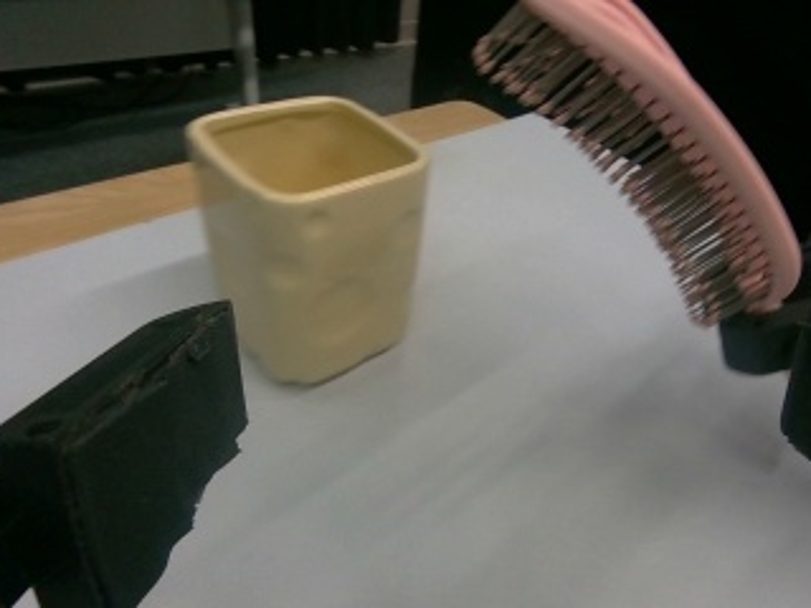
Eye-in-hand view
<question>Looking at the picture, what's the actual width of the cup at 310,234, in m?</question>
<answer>About 0.10 meters</answer>
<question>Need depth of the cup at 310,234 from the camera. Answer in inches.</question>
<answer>About 8 inches</answer>
